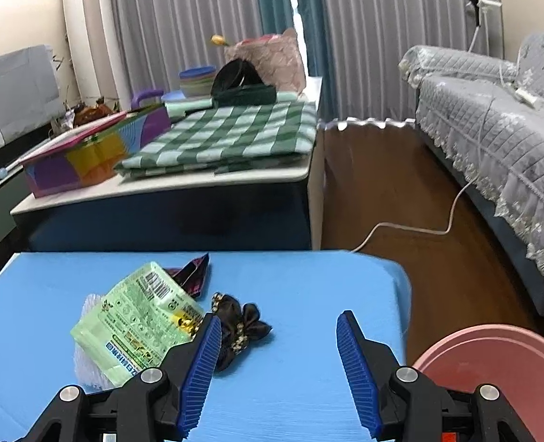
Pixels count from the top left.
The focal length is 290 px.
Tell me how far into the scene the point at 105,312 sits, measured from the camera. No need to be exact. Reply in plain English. Estimated at 21 centimetres.
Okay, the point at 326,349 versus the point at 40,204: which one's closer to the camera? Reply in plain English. Going with the point at 326,349.
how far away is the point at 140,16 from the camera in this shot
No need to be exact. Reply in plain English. It's about 172 centimetres away.
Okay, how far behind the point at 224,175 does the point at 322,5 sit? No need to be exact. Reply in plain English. My estimate is 125 centimetres.
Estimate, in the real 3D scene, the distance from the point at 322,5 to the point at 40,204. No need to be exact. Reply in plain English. 200 centimetres
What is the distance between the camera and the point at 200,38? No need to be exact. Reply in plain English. Its depth is about 181 centimetres.
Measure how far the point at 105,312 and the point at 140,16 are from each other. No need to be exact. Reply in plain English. 246 centimetres or so.
